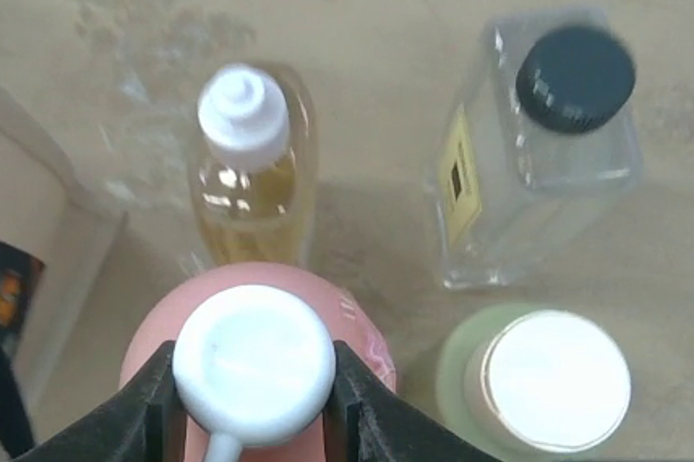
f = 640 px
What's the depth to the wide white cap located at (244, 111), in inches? 8.0 inches.
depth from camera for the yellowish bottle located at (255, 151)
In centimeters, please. 21.5 centimeters.
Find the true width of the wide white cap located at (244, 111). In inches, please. 1.2 inches.
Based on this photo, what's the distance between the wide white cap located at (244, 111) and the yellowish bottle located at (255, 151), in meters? 0.016 meters.
